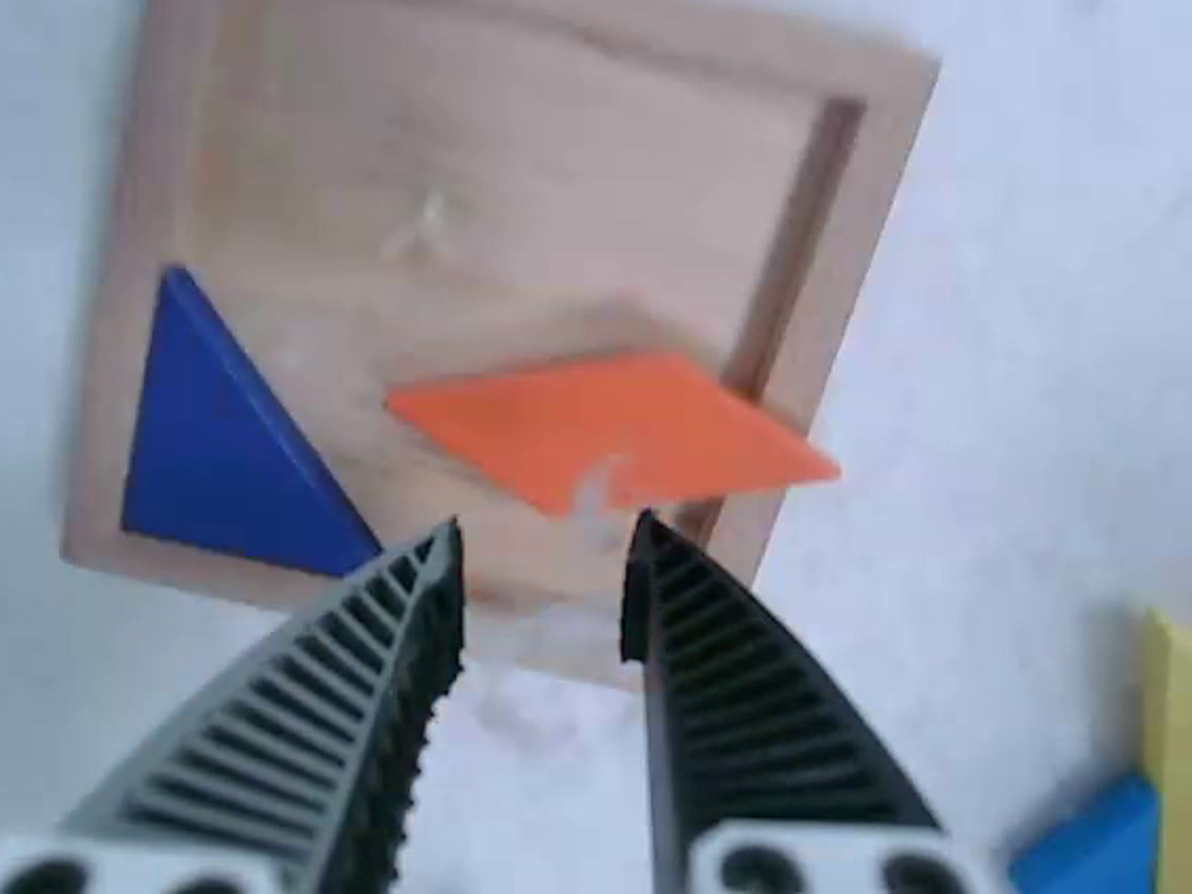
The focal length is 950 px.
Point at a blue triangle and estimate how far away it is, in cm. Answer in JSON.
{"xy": [218, 432], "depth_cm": 16.4}
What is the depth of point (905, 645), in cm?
18.1
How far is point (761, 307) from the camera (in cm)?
16.3
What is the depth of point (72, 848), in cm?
7.4
